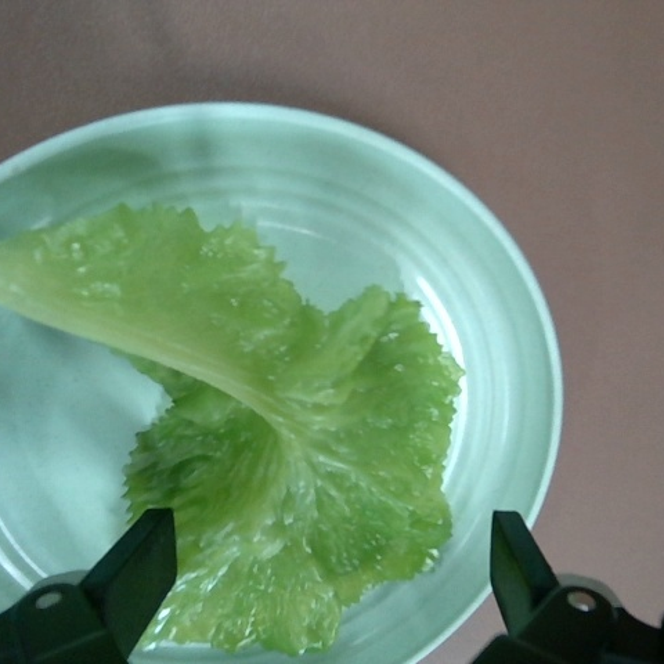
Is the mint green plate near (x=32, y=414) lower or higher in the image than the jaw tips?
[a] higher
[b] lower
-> a
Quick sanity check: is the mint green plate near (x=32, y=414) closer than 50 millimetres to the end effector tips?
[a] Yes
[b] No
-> b
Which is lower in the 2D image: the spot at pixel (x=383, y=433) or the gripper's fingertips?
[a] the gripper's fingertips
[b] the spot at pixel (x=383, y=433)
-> a
